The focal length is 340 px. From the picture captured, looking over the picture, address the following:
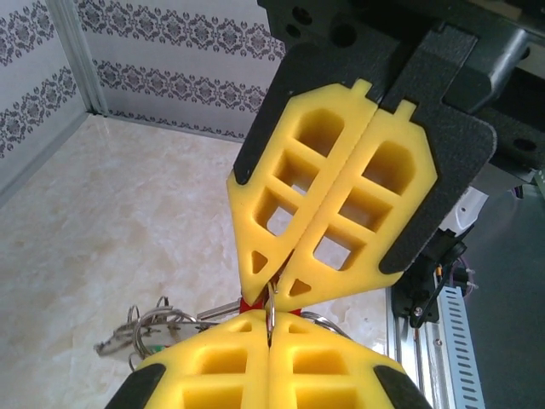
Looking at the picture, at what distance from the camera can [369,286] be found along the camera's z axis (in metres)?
0.084

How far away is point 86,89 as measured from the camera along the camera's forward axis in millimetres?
818

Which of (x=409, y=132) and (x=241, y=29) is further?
(x=241, y=29)

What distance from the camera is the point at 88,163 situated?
2.309 ft

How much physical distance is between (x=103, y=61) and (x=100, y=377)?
26.81 inches

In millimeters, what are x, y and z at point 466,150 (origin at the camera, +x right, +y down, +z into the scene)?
(44, -13, 73)

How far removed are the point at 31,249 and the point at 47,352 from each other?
0.624ft

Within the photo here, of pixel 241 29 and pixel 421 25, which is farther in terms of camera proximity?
pixel 241 29

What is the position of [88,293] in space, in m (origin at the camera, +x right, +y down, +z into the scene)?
(-0.276, 0.134, 0.516)

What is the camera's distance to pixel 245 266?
9.5cm

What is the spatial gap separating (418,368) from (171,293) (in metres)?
0.383

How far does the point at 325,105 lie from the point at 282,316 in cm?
5.5

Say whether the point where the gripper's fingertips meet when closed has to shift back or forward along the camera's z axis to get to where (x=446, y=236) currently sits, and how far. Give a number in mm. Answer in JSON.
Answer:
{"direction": "forward", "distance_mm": 367}

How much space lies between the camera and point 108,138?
29.88 inches

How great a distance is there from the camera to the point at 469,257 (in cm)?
60.9

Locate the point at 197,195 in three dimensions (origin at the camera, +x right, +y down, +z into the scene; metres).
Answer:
(-0.138, -0.023, 0.665)

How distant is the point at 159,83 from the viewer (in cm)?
79.3

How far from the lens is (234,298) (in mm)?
528

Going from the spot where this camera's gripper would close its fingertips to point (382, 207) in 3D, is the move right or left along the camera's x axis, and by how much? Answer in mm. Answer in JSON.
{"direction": "right", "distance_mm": 28}

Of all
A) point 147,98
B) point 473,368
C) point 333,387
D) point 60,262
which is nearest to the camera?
point 333,387

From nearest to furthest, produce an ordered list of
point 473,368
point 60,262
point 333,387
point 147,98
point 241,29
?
point 333,387, point 473,368, point 60,262, point 241,29, point 147,98

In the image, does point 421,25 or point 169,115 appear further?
point 169,115

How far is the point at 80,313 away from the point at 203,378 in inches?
20.65

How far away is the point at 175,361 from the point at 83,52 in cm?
88.9

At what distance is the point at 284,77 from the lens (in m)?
0.084

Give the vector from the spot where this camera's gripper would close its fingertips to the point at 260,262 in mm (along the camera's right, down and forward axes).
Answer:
(-3, -19, 2)

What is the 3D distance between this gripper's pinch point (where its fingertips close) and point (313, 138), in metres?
0.055
